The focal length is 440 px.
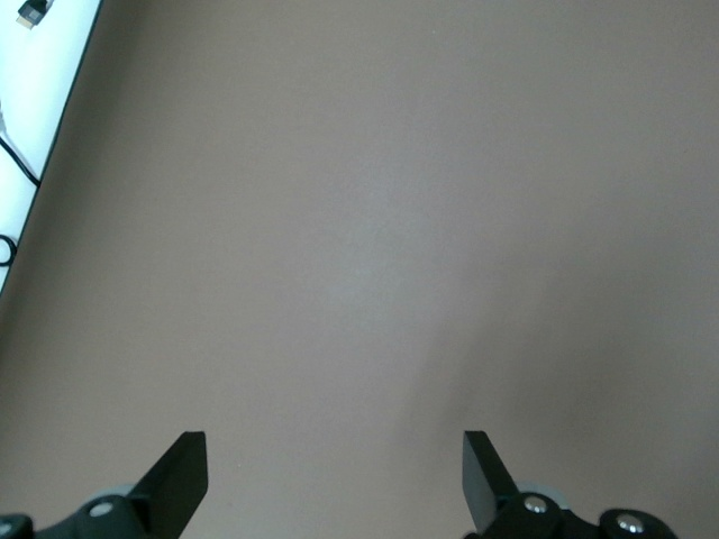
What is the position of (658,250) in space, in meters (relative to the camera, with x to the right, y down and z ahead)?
(0.266, -0.021, 0.388)

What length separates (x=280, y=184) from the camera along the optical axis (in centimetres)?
45.4

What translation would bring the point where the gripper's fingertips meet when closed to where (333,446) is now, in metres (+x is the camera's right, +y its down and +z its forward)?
(-0.020, 0.115, 0.283)

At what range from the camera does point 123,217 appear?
1.604ft

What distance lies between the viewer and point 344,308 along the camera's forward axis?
44.4 centimetres

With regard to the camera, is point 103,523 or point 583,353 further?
point 583,353

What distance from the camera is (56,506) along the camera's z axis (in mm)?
512

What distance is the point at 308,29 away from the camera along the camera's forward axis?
0.445m

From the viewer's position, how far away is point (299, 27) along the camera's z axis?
1.467 ft

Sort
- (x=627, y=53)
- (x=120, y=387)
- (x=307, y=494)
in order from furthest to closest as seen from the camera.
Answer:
(x=120, y=387), (x=307, y=494), (x=627, y=53)

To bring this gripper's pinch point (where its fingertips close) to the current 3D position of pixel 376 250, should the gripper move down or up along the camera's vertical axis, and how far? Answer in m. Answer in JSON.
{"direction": "up", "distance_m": 0.086}

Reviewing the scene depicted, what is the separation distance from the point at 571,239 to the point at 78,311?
0.539m

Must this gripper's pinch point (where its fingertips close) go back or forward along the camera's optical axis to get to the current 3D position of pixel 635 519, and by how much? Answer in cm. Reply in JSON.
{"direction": "back", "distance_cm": 7.0}

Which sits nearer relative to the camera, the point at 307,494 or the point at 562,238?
the point at 562,238

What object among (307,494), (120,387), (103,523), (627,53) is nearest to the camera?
(103,523)

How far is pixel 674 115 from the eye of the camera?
0.384m

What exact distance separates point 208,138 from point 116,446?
0.365 m

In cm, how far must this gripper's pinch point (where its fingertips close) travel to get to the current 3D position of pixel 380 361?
27.5

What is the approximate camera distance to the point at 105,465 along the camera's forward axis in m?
0.499

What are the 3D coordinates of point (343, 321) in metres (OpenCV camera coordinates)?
(-0.020, 0.048, 0.444)

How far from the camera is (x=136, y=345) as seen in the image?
489 millimetres

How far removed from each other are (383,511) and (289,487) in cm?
10.2

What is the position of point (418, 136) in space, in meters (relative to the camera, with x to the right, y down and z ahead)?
(0.054, -0.135, 0.427)

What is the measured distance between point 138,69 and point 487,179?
1.311 ft

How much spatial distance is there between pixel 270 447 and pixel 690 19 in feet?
1.859

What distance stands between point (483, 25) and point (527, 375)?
0.337 metres
